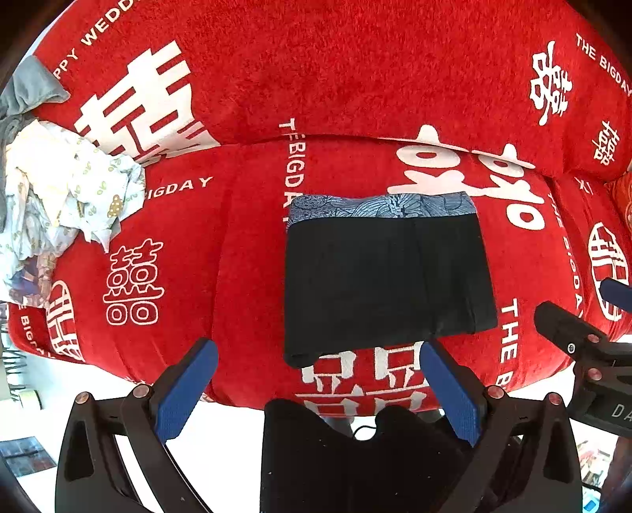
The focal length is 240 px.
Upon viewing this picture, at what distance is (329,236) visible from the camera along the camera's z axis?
30.0 cm

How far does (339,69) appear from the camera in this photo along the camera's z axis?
0.290 meters

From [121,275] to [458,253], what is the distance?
1.989 ft

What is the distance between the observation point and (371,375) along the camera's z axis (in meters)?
0.334

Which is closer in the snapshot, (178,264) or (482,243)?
(482,243)

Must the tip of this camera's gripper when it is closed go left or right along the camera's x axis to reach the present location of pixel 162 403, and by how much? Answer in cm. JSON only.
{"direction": "left", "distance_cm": 5.6}

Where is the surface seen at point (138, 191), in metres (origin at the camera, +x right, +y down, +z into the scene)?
(-0.403, -0.179, 0.429)

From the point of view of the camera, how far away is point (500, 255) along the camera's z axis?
1.124 feet

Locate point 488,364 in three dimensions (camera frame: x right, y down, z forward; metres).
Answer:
(0.281, 0.153, 0.314)

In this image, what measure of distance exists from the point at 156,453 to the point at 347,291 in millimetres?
254

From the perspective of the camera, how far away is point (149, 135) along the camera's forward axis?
37.9 centimetres

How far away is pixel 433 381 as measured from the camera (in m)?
0.100

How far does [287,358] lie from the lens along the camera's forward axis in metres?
0.282

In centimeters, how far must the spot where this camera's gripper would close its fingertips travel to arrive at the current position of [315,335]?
15.1

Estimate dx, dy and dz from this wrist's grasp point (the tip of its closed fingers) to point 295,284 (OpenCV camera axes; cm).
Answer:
(-2.6, -1.9, 16.2)

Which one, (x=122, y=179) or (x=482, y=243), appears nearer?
(x=482, y=243)

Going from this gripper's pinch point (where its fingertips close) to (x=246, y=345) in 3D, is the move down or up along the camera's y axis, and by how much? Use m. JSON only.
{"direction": "down", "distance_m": 0.082}

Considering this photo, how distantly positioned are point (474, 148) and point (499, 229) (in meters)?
0.166

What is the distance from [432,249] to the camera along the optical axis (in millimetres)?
287

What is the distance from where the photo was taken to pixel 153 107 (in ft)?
1.079

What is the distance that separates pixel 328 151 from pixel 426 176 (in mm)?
189

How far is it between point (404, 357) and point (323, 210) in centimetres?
23.5

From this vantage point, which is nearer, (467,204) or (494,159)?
(467,204)

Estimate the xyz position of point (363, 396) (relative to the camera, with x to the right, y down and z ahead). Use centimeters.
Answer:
(6.9, 19.2, 33.9)

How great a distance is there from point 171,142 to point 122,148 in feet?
0.458
